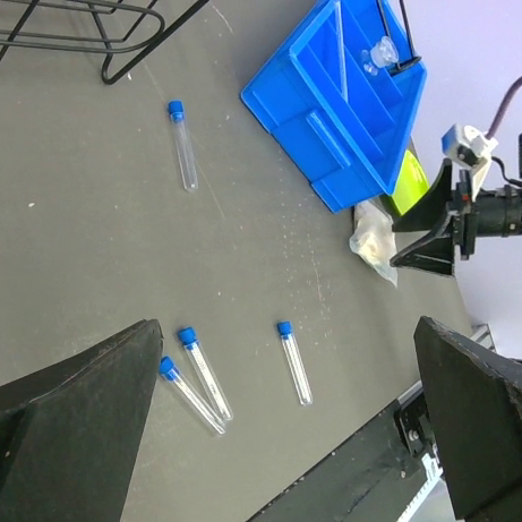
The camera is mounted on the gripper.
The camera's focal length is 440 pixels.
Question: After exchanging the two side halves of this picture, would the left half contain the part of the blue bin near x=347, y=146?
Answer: Yes.

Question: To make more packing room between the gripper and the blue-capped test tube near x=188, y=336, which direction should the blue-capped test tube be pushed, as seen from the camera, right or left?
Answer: Left.

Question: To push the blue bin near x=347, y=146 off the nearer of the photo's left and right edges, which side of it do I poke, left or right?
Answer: Left.

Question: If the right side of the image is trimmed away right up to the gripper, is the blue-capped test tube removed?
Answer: No.

